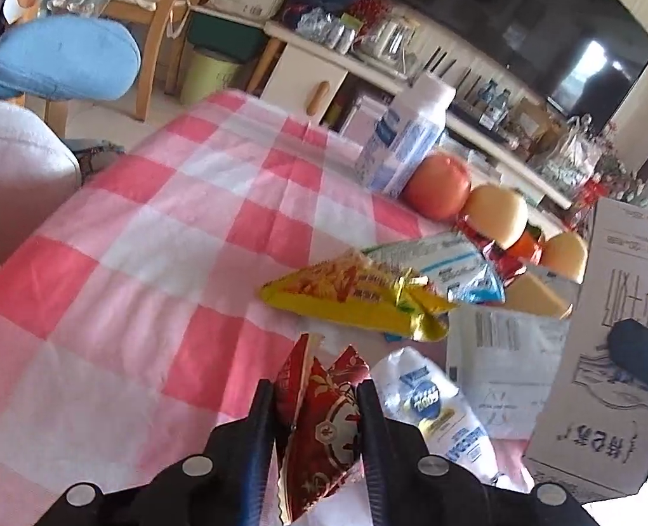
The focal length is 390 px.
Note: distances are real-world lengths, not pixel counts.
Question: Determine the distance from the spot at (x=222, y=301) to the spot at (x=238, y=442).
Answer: ~4.7 inches

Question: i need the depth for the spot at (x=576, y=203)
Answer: ~59.3 inches

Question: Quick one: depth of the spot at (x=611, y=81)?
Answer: ~52.7 inches

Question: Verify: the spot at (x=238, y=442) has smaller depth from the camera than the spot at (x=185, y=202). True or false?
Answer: true

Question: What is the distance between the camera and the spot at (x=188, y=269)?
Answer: ~7.9 inches

